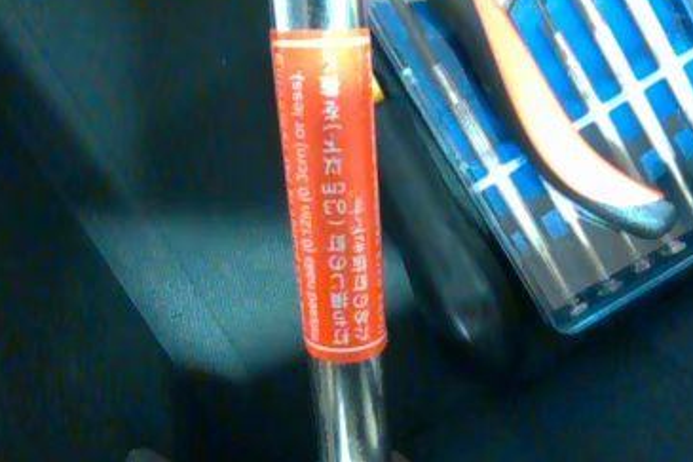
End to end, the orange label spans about 1.4 inches.
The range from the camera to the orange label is 2.3 inches.
